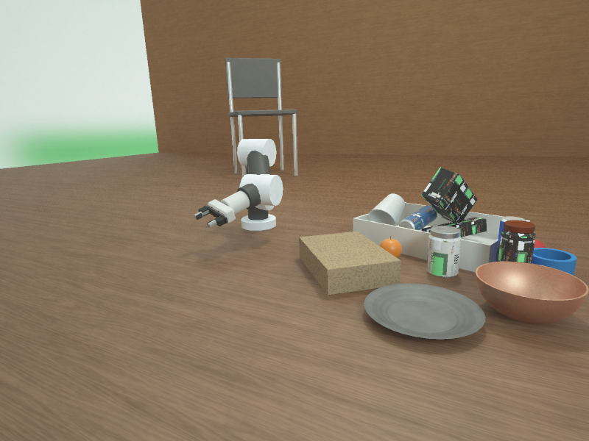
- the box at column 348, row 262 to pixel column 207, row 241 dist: 559 millimetres
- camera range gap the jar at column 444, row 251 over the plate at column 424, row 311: 135 millimetres
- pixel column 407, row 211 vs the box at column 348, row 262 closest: the box at column 348, row 262
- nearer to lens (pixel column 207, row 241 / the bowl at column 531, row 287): the bowl at column 531, row 287
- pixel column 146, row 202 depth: 1882 millimetres
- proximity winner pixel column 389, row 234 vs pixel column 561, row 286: pixel column 561, row 286
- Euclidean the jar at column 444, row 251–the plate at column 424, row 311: 194 millimetres
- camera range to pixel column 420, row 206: 1293 millimetres
